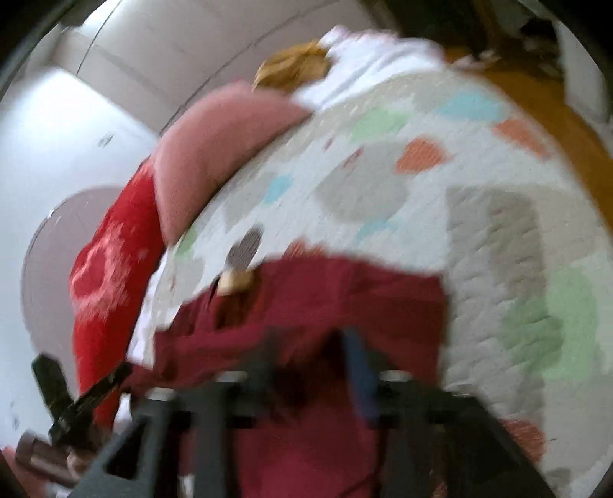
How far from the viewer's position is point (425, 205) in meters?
0.19

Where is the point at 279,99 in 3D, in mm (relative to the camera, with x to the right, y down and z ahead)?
(-58, -349, 384)

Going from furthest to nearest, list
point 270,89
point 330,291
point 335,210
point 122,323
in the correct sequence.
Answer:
1. point 270,89
2. point 122,323
3. point 335,210
4. point 330,291

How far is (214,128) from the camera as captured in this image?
383 millimetres

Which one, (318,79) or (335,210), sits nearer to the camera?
(335,210)

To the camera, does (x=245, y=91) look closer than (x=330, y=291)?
No

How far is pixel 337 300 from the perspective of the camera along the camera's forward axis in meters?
0.19

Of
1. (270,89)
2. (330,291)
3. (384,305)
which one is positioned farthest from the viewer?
(270,89)

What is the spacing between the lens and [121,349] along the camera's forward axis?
0.46m

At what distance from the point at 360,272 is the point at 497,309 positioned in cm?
11.8

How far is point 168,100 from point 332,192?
2.15 m

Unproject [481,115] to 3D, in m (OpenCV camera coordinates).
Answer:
(0.214, -0.192, 0.182)

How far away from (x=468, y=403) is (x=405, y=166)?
0.770 feet

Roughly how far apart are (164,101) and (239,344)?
2248 mm

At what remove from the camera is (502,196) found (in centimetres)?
14.9

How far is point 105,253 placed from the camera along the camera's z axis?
510 millimetres

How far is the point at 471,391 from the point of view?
11.8cm

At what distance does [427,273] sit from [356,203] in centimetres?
11.2

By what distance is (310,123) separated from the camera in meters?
0.39

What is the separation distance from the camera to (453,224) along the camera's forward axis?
0.17m

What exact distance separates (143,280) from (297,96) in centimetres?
65.1

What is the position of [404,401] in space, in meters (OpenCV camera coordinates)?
(0.030, 0.041, 0.061)

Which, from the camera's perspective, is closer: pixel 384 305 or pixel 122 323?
pixel 384 305
